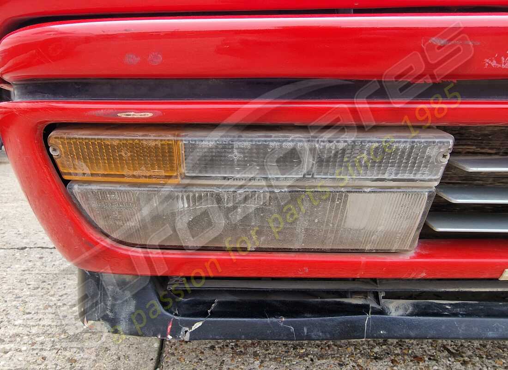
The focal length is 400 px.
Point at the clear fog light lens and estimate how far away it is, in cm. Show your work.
Pixel: (256, 217)
Opposite edges: (83, 209), (423, 219)
Apparent size = sqrt((423 - 83)^2 + (219 - 209)^2) = 340 px
Real size ≈ 31.8 cm
Depth = focal length * real size / apparent size = 400 * 31.8 / 340 = 37.4 cm
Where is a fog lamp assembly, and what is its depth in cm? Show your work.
Pixel: (252, 186)
Opposite edges: (63, 176), (432, 192)
Apparent size = sqrt((432 - 63)^2 + (192 - 176)^2) = 369 px
Real size ≈ 32.9 cm
Depth = focal length * real size / apparent size = 400 * 32.9 / 369 = 35.7 cm
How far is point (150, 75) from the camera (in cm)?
32.6
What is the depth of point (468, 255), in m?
0.40
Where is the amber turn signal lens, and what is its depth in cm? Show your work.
Pixel: (116, 153)
Opposite edges: (50, 150), (178, 157)
Apparent size = sqrt((178 - 50)^2 + (157 - 150)^2) = 128 px
Real size ≈ 11.1 cm
Depth = focal length * real size / apparent size = 400 * 11.1 / 128 = 34.7 cm
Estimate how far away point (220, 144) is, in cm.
34.3
